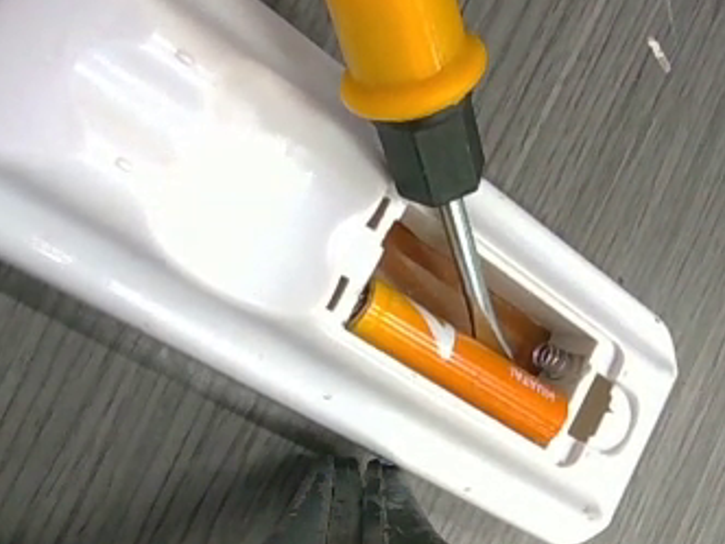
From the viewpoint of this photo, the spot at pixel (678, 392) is 191 millimeters away.
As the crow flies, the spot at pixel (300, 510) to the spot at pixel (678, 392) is 114 millimeters.
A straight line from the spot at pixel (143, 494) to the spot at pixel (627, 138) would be 117 millimeters long.
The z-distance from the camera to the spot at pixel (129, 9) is 112 millimeters.
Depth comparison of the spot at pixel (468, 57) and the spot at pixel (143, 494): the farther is the spot at pixel (143, 494).
